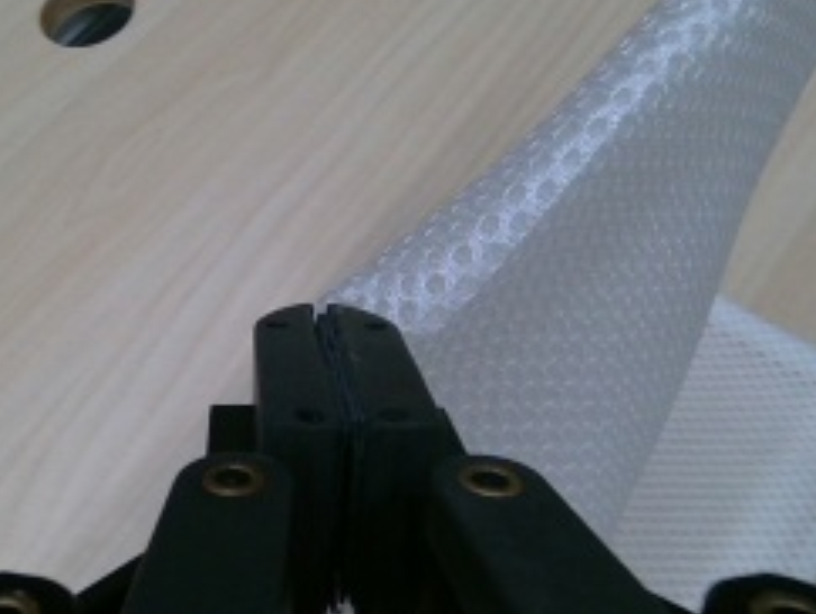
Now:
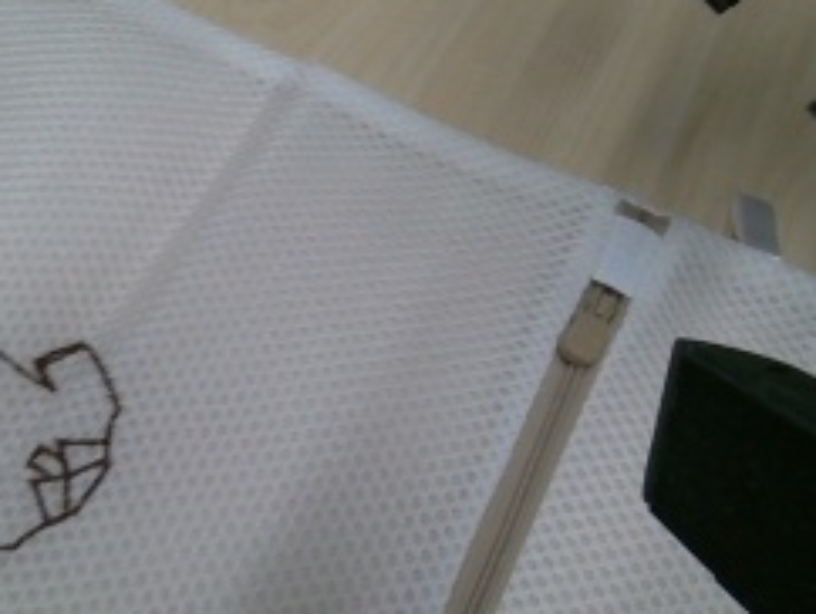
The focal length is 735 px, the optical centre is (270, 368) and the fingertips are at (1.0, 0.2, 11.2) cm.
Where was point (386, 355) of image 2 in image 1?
[684, 524]
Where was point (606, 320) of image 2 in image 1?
out of view
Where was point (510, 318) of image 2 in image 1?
[800, 506]
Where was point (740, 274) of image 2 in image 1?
out of view
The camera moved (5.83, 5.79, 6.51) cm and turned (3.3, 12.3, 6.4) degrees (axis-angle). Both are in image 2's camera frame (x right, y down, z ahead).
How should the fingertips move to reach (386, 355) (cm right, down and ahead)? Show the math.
In image 1: (684, 524)
Lens distortion: small
Without the rotation = (684, 524) rotated by (-3.3, -12.3, -6.4) degrees = (515, 517)
Parallax in y = 517 - 355 = 162 px
Pixels from centre = 517 - 368 = 149 px
Depth = (focal length · move down - pixels from centre · move ahead) / parallax = (735 · 5.79 - 149 · 6.51) / 162 = (4255.65 - 969.99) / 162 = 3285.66 / 162 = 20.3 cm
Right of the camera = (x - centre x) · depth / focal length = (386 - 270) · 20.3 / 735 = 3.2 cm
Down from the camera = (y - centre y) · depth / focal length = (355 - 368) · 20.3 / 735 = -0.4 cm
Offset = (right, down, depth) - fingertips = (3.2, -0.4, 20.3) - (1.0, 0.2, 11.2) = (2.2, -0.6, 9.1) cm
Between the fingers? no
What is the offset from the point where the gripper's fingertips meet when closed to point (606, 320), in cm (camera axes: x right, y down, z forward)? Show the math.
In image 1: out of view, so can't triangulate
Depth ≈ 20.8 cm
Right of the camera = (x - centre x) · depth / focal length = (606 - 270) · 20.8 / 735 = 9.5 cm
Down from the camera = (y - centre y) · depth / focal length = (320 - 368) · 20.8 / 735 = -1.4 cm
Offset = (right, down, depth) - fingertips = (9.5, -1.4, 20.8) - (1.0, 0.2, 11.2) = (8.5, -1.6, 9.6) cm
Between the fingers? no
